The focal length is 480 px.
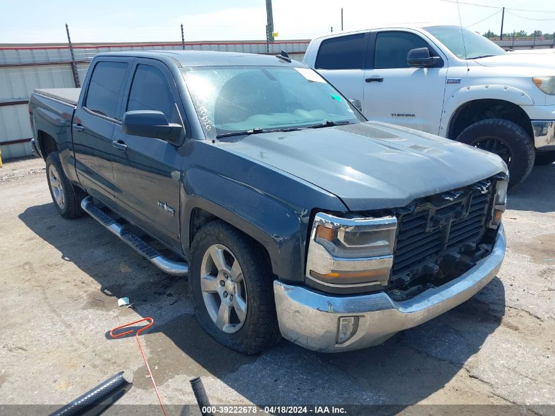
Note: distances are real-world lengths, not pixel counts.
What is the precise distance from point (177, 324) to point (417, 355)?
167cm

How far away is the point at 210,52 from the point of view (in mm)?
4086

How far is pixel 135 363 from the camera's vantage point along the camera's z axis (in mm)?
3033

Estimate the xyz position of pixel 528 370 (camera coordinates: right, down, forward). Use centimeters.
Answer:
(148, 96, 281)

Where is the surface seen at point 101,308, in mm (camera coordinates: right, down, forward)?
(-1378, 788, 3739)

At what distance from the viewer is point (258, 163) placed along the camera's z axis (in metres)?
2.82

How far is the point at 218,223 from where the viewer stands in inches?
120

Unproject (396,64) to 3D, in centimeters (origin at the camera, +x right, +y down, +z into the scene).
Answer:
(166, -201, 669)

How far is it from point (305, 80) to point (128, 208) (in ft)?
6.27

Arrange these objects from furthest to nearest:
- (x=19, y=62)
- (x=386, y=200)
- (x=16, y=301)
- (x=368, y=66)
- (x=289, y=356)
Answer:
1. (x=19, y=62)
2. (x=368, y=66)
3. (x=16, y=301)
4. (x=289, y=356)
5. (x=386, y=200)

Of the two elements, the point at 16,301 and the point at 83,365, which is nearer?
the point at 83,365

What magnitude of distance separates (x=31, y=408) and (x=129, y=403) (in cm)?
55

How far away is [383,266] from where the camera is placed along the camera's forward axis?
2530mm

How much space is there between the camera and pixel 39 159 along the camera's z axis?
414 inches

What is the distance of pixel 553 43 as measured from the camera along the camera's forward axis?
26.4m

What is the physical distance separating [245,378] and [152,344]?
77cm

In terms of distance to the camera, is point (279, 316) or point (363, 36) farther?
point (363, 36)

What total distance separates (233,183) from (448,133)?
431 cm

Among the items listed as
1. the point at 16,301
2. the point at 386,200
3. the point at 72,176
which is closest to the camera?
the point at 386,200

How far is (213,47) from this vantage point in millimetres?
13889

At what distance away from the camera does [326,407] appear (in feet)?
8.47

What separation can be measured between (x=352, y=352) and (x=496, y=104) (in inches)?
172

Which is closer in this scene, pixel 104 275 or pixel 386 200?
pixel 386 200
